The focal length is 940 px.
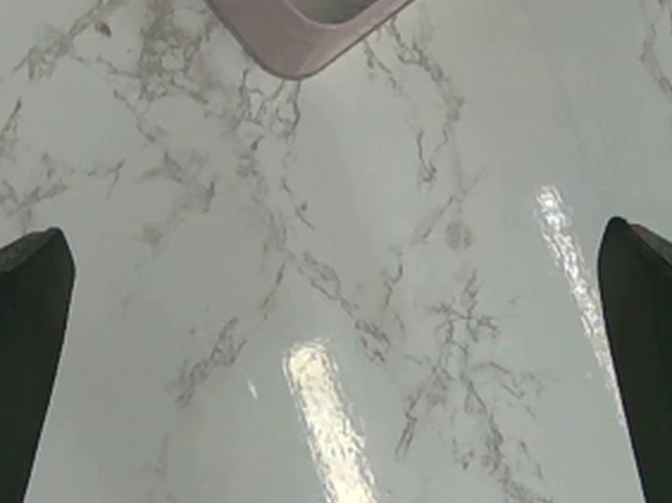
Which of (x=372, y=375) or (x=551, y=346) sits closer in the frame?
(x=372, y=375)

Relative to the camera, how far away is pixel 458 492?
0.397 metres

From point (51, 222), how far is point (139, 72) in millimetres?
72

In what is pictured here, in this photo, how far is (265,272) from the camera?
386mm

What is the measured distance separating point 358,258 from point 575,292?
105 millimetres

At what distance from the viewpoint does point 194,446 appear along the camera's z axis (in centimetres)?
36.7

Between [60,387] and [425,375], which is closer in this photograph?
[60,387]

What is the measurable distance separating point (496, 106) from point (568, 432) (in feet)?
0.489

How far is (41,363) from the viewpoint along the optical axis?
138mm

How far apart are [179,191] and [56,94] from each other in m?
0.063

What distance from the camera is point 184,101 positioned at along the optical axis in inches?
15.21

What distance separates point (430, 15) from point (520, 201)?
9.6 cm

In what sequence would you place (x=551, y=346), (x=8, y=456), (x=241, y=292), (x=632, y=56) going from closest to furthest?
(x=8, y=456), (x=241, y=292), (x=551, y=346), (x=632, y=56)

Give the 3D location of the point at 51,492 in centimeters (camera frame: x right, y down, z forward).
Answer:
(-10.3, 8.6, 34.9)

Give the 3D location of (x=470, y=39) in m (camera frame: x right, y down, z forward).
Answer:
(0.064, -0.100, 0.434)

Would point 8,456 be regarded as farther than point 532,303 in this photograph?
No

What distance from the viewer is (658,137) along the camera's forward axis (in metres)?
0.459

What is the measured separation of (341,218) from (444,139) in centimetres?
6.3

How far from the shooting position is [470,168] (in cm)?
42.3

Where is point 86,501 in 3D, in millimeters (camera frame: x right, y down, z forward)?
(-91, 90, 353)

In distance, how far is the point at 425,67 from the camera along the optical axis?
424 millimetres

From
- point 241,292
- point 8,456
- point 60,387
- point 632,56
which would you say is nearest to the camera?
point 8,456

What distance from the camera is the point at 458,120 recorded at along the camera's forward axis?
42.5 cm
